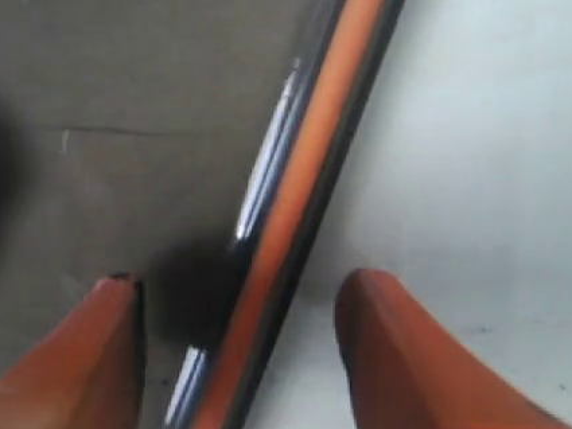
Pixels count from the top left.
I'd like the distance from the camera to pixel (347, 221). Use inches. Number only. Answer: 5.3
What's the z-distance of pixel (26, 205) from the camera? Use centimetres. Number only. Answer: 12.5
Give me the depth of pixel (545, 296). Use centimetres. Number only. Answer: 14.6
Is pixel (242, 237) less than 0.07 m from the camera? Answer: No
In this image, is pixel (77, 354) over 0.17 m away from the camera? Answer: No
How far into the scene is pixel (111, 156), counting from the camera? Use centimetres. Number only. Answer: 12.5
